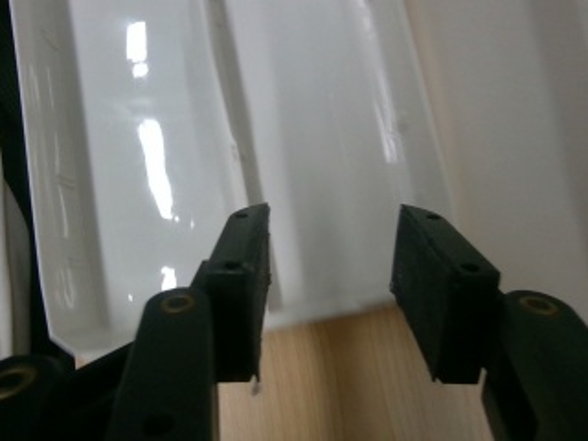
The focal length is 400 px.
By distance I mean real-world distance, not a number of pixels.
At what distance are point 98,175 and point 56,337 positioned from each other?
0.250 ft

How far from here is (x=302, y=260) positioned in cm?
19.1

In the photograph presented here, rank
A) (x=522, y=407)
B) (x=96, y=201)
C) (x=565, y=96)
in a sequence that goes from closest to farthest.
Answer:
(x=522, y=407), (x=96, y=201), (x=565, y=96)

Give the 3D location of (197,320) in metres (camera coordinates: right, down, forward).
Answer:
(-0.016, 0.016, 0.065)

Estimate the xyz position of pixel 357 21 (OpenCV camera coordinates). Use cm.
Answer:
(3.3, -10.5, 20.9)

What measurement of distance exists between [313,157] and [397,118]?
0.05 metres

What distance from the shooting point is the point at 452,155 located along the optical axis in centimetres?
20.1

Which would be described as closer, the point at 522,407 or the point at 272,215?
the point at 522,407

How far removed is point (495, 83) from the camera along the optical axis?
20.8cm

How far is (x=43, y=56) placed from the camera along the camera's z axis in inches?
7.77

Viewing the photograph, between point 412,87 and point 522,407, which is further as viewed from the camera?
point 412,87

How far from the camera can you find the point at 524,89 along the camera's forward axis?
0.21 metres

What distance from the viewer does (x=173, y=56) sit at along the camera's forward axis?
0.660 ft

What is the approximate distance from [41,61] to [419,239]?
0.20m

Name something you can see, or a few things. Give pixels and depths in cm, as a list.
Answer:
- tray [180, 166]: 19.4 cm

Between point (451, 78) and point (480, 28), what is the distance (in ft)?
0.11

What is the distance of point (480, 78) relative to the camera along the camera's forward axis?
8.19 inches

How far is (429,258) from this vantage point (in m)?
0.08
